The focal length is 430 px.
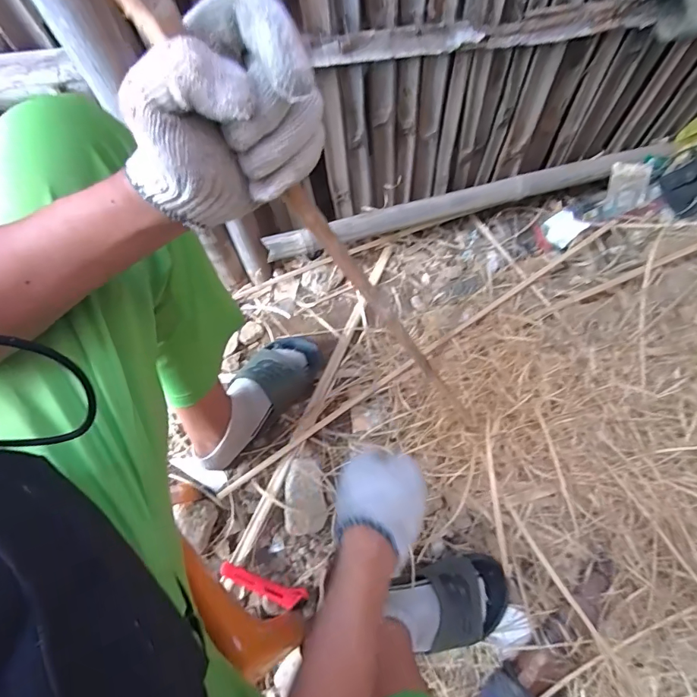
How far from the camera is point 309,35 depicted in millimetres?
527

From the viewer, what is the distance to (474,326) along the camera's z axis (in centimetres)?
79.0

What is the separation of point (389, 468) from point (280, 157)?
29.4 centimetres

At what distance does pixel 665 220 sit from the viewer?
0.843 metres

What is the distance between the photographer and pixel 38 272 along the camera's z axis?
298mm

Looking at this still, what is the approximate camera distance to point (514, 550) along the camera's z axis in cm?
67.8

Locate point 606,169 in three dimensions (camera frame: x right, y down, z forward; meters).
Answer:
(0.506, -0.351, 0.841)

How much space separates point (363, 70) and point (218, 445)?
0.581 metres

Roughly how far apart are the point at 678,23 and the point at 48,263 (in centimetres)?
80.3

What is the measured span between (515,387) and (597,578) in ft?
0.988

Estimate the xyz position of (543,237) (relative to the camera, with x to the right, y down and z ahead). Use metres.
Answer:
(0.399, -0.228, 0.877)

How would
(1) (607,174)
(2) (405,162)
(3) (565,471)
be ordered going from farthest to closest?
(1) (607,174), (2) (405,162), (3) (565,471)

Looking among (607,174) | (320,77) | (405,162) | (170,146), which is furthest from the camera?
(607,174)

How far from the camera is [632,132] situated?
81.5cm

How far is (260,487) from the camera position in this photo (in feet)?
2.427

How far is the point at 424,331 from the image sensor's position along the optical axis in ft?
2.664

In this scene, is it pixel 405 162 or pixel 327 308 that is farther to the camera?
pixel 327 308

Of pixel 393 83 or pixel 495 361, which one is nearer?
pixel 393 83

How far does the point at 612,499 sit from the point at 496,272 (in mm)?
446

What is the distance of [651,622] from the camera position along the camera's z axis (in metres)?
0.610

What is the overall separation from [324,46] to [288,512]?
67.2 centimetres

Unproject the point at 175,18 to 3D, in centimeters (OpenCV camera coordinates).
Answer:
(-9.0, -17.0, 22.1)

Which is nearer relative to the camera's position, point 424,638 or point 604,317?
point 424,638
